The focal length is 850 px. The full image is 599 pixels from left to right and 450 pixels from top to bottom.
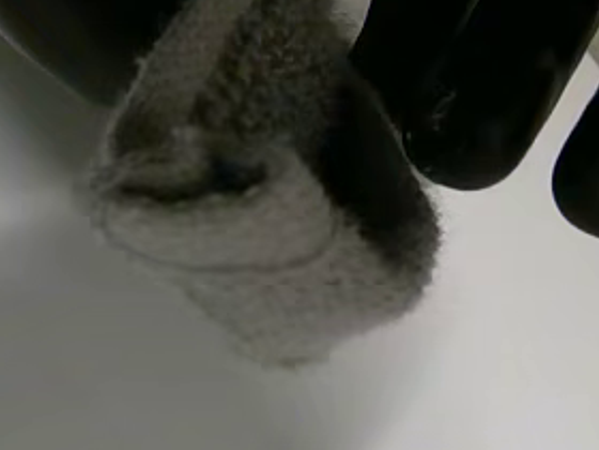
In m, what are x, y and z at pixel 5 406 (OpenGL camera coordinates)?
(-0.056, -0.035, -0.164)

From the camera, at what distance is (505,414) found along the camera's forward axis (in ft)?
0.868

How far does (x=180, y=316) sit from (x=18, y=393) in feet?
0.153

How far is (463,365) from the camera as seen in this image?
26.7cm

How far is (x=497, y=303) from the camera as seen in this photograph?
0.303 meters

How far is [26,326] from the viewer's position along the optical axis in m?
0.177

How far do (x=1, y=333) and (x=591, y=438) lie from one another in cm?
20.7

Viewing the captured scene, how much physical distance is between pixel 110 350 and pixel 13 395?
0.025m

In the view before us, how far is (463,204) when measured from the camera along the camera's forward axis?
13.02 inches

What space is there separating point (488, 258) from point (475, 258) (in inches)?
0.40

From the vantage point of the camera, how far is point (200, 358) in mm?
201

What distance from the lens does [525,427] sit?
0.877ft

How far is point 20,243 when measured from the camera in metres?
0.187

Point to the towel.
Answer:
(255, 208)

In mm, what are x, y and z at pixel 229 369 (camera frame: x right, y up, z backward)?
(-17, -35, -205)
